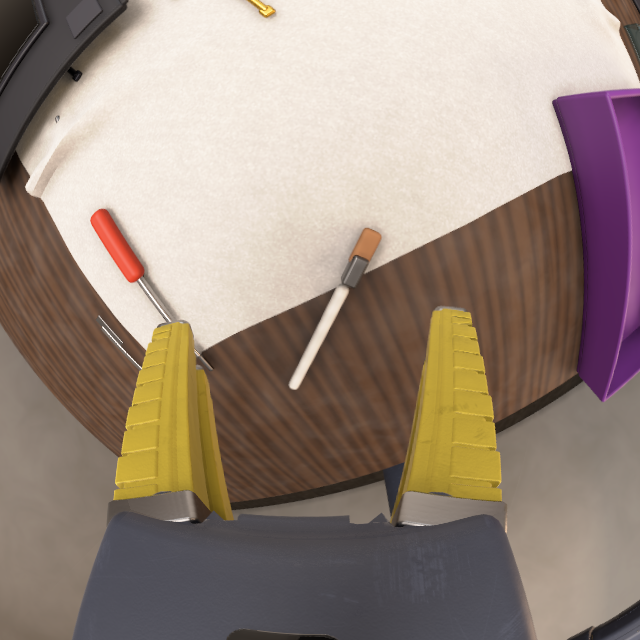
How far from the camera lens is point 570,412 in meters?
1.290

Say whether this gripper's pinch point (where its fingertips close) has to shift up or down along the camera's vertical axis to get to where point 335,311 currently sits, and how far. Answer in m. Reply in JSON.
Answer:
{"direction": "up", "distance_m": 0.023}

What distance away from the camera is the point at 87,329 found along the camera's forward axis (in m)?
0.291

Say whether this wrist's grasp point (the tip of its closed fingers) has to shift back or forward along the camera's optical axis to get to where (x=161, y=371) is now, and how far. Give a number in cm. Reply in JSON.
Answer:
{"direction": "back", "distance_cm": 5.1}

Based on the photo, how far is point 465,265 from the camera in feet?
0.840

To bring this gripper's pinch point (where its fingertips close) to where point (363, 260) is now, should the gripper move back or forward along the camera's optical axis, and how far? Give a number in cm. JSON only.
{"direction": "forward", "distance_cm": 8.9}

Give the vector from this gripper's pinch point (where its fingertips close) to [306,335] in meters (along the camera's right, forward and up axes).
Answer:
(-0.009, 0.149, -0.001)

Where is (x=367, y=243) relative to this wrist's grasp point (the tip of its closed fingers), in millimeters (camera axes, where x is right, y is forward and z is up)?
(45, 85, 80)

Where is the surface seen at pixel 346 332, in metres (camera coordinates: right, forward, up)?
(0.028, 0.293, -0.013)

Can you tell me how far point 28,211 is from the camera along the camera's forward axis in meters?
0.204

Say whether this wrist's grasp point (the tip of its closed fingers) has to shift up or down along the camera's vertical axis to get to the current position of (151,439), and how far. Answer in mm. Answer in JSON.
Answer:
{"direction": "down", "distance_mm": 20}

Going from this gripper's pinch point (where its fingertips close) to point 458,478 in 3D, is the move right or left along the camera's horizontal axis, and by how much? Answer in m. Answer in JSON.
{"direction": "right", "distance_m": 0.037}

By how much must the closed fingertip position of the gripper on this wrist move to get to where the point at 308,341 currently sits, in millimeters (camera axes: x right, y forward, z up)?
(-7, 153, -8)

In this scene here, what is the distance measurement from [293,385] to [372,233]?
187 mm

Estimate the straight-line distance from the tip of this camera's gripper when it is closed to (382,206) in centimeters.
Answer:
15.4

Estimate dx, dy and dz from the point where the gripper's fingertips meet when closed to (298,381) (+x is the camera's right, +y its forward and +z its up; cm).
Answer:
(-1.9, 16.4, -5.4)

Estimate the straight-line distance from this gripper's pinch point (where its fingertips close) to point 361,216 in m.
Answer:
0.144

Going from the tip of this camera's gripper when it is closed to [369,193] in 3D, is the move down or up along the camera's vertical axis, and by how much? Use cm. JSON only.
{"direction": "up", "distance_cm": 12.5}
